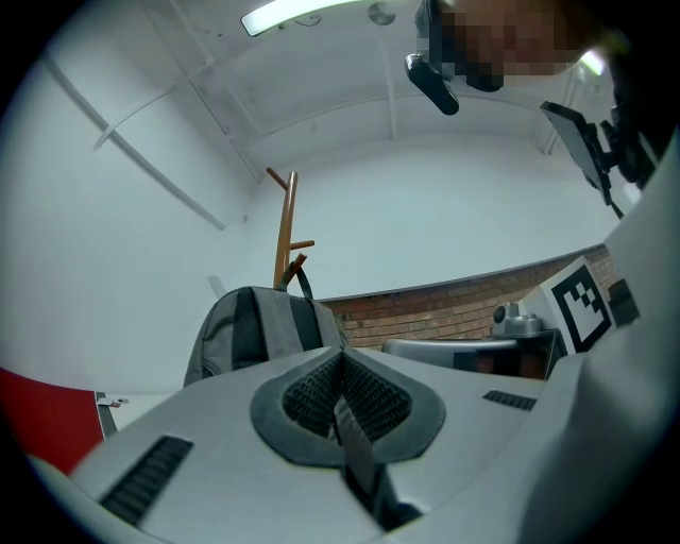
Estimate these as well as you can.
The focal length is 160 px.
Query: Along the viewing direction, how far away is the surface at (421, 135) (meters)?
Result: 1.332 m
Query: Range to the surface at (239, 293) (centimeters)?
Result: 18.4 cm
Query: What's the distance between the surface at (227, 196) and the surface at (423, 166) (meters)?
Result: 1.859 m
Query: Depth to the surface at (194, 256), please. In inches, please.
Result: 39.8 in
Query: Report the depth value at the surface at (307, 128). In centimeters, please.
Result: 132.9 cm
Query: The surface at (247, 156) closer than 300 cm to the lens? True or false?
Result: true
